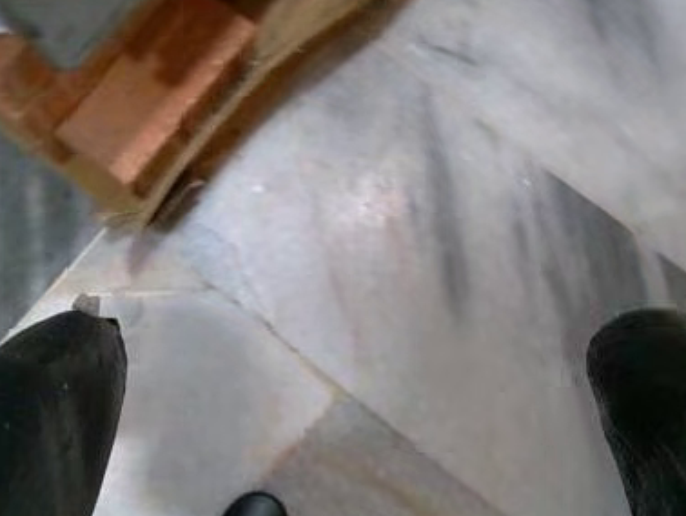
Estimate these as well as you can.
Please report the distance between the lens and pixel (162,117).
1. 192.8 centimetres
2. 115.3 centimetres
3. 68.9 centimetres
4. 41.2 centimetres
3. 68.9 centimetres
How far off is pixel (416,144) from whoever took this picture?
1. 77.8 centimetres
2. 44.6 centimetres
1. 77.8 centimetres
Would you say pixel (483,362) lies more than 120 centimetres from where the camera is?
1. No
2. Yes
1. No
